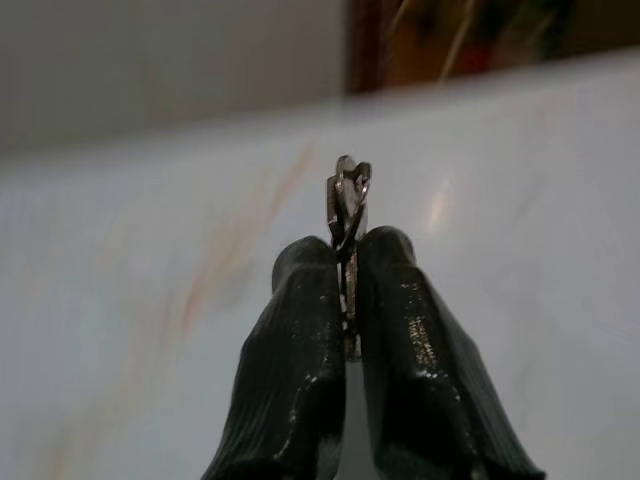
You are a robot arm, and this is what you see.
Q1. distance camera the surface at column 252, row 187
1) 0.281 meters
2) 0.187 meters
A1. 2) 0.187 meters

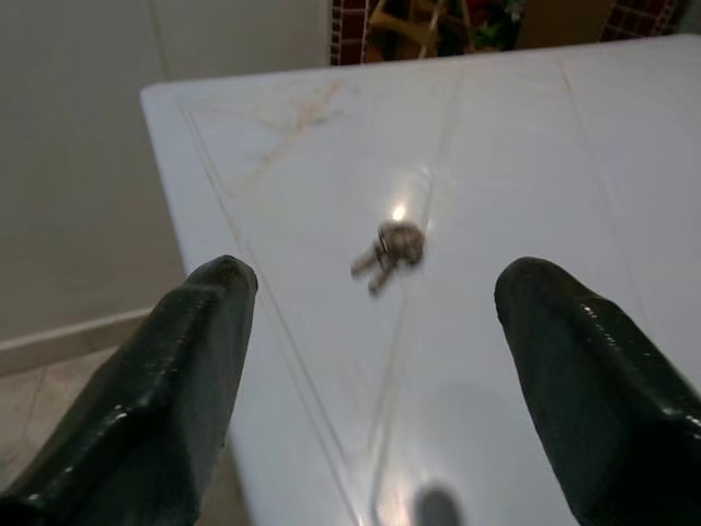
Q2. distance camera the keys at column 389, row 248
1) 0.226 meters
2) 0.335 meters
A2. 1) 0.226 meters

